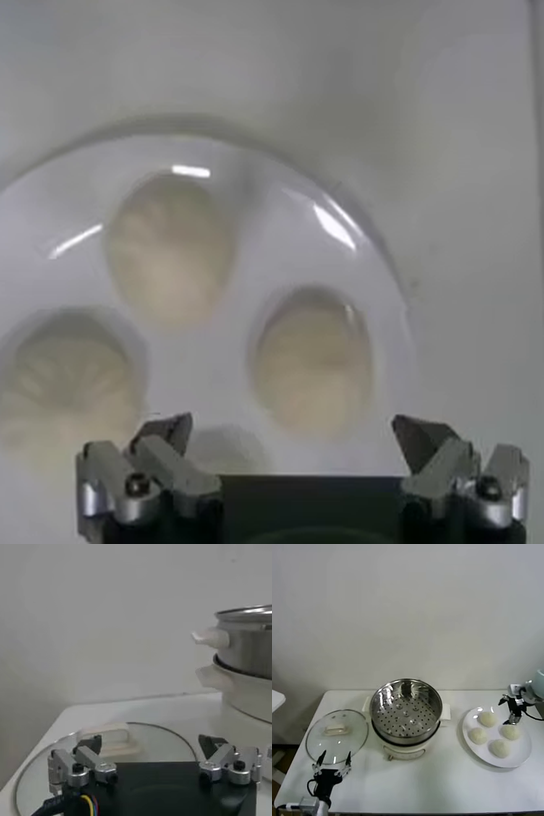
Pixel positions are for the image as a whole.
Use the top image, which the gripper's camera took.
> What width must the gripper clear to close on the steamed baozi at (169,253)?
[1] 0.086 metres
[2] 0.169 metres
[1]
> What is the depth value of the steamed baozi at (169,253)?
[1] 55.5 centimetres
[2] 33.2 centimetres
[2]
